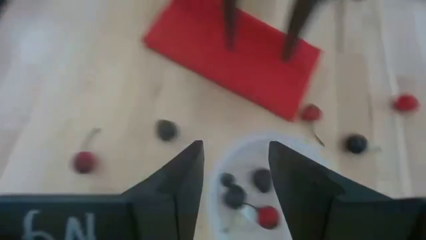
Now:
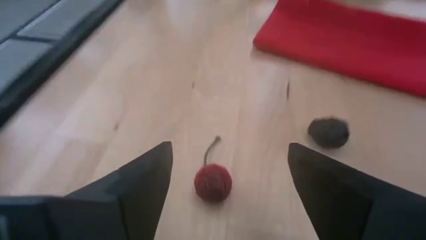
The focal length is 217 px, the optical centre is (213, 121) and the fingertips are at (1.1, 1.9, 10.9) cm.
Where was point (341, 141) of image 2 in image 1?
[170, 137]
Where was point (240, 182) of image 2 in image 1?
[106, 160]
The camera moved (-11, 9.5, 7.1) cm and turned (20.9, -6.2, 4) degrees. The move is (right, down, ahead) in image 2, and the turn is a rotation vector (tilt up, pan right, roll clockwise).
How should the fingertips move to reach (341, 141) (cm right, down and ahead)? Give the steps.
Match in image 1: (170, 137)
Lens distortion: small
With the camera's turn undone = (170, 137) rotated by (-20.9, 6.2, -4) degrees = (195, 224)
Disparity in x = 195 − 341 = -146 px
Pixels from centre = 195 − 213 = -18 px
Depth = (focal length × move right − pixels from centre × move ahead) / disparity = (217 × (-11) − (-18) × 7.1) / (-146) = (-2387 − (-127.8)) / (-146) = -2259.2 / (-146) = 15.5 cm
Right of the camera = (x − centre x) × depth / focal length = (341 − 213) × 15.5 / 217 = 9.1 cm
Down from the camera = (y − centre y) × depth / focal length = (141 − 121) × 15.5 / 217 = 1.4 cm
From the fingertips = (right, down, depth) − fingertips = (9.1, 1.4, 15.5) − (1.1, 1.9, 10.9) = (8.0, -0.5, 4.6) cm
If I closed now, would that point be between the fingertips? no
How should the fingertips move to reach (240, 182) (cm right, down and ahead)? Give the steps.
Match in image 1: (106, 160)
Lens distortion: small
With the camera's turn undone = (106, 160) rotated by (-20.9, 6.2, -4) degrees = (127, 255)
Disparity in x = 127 − 240 = -113 px
Pixels from centre = 127 − 213 = -86 px
Depth = (focal length × move right − pixels from centre × move ahead) / disparity = (217 × (-11) − (-86) × 7.1) / (-113) = (-2387 − (-610.6)) / (-113) = -1776.4 / (-113) = 15.7 cm
Right of the camera = (x − centre x) × depth / focal length = (240 − 213) × 15.7 / 217 = 2.0 cm
Down from the camera = (y − centre y) × depth / focal length = (182 − 121) × 15.7 / 217 = 4.4 cm
From the fingertips = (right, down, depth) − fingertips = (2.0, 4.4, 15.7) − (1.1, 1.9, 10.9) = (0.9, 2.5, 4.8) cm
If I closed now, would that point be between the fingertips? no
